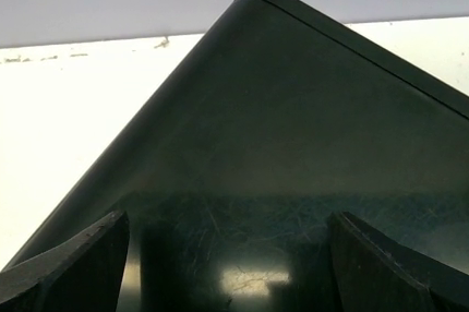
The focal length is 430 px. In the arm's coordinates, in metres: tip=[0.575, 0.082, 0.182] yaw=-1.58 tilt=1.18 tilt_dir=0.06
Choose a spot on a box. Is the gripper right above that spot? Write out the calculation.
Box: pixel (315, 144)
Going straight down, the gripper lands at: (231, 228)
Gap right in the picture ≈ 0.032 m
Gap up in the picture ≈ 0.031 m
Picture right, in the arm's axes = (cos(yaw), sin(yaw)) = (cos(-1.58), sin(-1.58)) = (-0.009, -1.000)
Picture up, in the arm's axes = (-sin(yaw), cos(yaw)) = (1.000, -0.009)
Move = gap right · picture right + gap up · picture up = 0.032 · (-0.009, -1.000) + 0.031 · (1.000, -0.009) = (0.031, -0.032) m
Goal = tip + move = (0.575, 0.082) + (0.031, -0.032) = (0.606, 0.050) m
Distance to move = √(0.031² + (-0.032)²) = 0.045 m
Lined up (within 0.02 m)? 0.045 ≥ 0.02, so no
